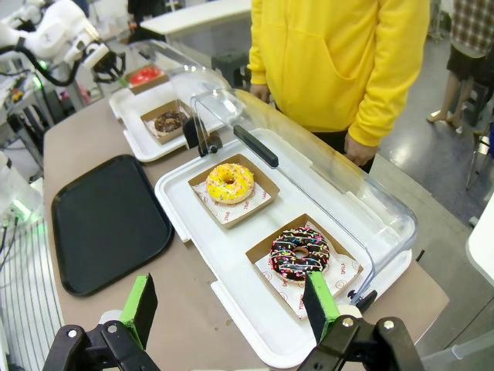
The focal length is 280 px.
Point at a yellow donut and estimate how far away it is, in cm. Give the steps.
Location: (230, 181)
Edge pixels: (206, 183), (253, 183)
Size in pixels = 253 - 206 = 47 px
True size ≈ 9.5 cm
Distance from the camera = focal length * true size / size in pixels = 280 * 9.5 / 47 = 56.6 cm
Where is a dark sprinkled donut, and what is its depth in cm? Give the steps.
Location: (302, 239)
Edge pixels: (271, 261), (328, 247)
Size in pixels = sqrt((328 - 271)^2 + (261 - 247)^2) = 59 px
True size ≈ 9.7 cm
Distance from the camera = focal length * true size / size in pixels = 280 * 9.7 / 59 = 46.0 cm
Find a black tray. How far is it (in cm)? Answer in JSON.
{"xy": [112, 226], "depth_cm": 58.4}
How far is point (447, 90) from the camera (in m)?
1.662
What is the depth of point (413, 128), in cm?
185.3
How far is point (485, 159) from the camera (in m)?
1.459
